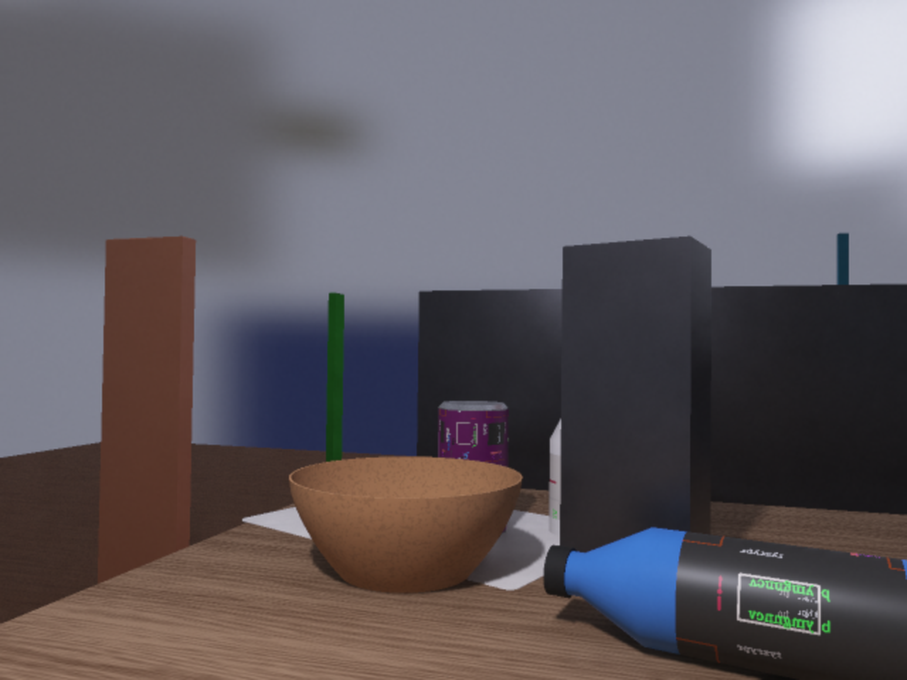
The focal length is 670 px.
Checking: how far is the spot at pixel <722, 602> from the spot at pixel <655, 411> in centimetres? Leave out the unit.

16

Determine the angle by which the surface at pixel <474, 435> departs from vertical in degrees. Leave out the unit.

0

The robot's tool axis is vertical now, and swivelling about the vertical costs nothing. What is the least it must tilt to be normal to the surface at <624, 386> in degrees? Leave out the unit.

90

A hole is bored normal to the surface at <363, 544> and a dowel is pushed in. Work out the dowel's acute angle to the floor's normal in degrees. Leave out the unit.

62

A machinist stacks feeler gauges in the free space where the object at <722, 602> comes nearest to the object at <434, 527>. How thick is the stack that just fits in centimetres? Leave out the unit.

5

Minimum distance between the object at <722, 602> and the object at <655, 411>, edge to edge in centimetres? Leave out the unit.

5

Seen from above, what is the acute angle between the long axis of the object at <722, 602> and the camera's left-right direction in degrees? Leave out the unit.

28

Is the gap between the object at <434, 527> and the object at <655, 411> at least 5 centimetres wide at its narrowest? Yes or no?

no

